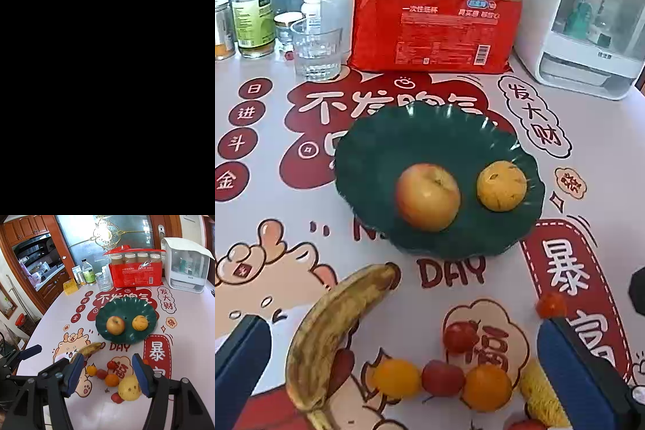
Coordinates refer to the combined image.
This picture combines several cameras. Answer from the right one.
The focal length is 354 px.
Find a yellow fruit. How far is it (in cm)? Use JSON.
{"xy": [501, 186], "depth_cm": 34.8}
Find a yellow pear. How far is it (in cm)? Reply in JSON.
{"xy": [540, 394], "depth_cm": 22.1}
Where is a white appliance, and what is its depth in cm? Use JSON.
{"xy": [592, 13], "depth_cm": 47.3}
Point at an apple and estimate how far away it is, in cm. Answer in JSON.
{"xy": [428, 196], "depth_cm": 31.5}
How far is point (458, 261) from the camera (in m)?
0.344
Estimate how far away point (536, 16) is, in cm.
51.8
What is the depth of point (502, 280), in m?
0.336
